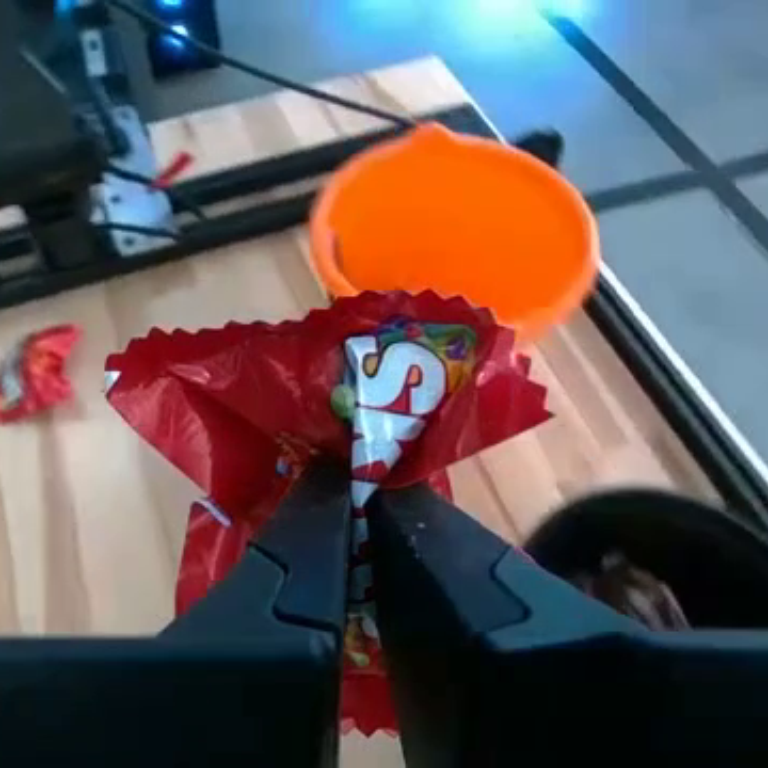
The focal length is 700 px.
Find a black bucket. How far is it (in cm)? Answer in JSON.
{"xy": [739, 585], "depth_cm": 33.7}
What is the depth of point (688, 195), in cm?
179.8
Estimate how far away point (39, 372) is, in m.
0.498
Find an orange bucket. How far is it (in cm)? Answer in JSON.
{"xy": [449, 216], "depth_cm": 48.5}
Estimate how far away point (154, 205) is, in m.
0.585
